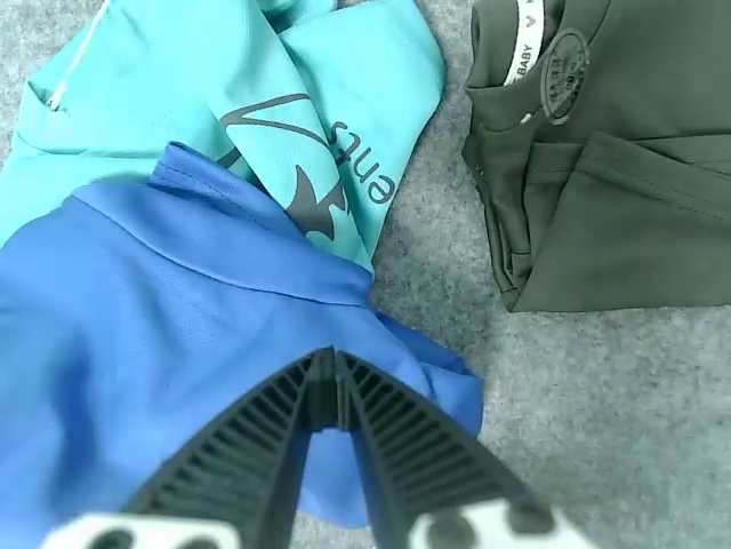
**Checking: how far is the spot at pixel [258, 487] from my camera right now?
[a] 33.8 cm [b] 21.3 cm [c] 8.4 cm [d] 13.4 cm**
c

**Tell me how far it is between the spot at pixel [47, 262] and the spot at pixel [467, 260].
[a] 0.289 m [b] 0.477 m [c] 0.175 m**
c

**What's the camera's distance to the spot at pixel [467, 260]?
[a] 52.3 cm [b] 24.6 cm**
b

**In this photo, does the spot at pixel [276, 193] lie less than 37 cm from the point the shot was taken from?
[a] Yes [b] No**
a

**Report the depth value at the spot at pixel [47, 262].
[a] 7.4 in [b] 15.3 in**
a

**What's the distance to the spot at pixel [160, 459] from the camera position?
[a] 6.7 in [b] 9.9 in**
a

